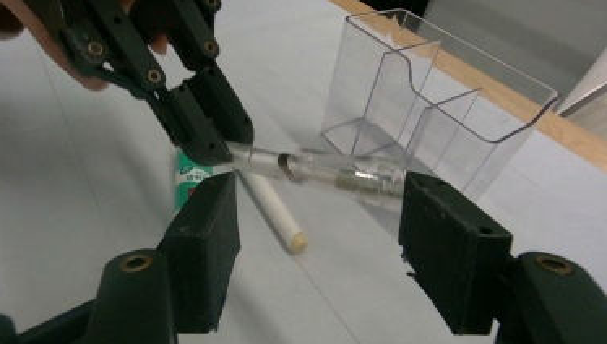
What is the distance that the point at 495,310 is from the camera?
0.07m

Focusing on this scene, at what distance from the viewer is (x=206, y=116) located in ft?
0.55

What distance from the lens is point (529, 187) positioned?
301mm

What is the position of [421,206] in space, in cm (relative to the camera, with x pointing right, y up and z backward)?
(2.9, -0.9, -8.9)

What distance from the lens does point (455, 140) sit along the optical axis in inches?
7.98

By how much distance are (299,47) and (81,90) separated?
0.24m

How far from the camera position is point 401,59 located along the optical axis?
0.696ft

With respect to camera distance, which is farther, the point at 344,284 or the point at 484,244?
the point at 344,284

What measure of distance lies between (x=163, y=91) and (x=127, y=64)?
0.65 inches

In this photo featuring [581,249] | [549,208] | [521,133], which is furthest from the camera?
[549,208]

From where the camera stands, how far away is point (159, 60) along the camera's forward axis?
14.05 inches

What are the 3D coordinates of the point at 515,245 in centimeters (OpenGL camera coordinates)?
(14.9, -5.2, -25.3)

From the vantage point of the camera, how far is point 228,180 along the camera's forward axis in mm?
93

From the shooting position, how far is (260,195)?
0.24 meters

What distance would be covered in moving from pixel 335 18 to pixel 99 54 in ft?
1.40

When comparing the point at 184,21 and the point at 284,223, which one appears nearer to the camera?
the point at 184,21

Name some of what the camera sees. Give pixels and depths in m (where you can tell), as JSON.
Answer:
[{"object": "clear divided organizer", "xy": [432, 99]}, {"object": "white stick", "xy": [273, 210], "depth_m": 0.232}, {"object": "green-labelled tube", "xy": [187, 179], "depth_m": 0.220}]

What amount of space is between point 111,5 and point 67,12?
0.051ft
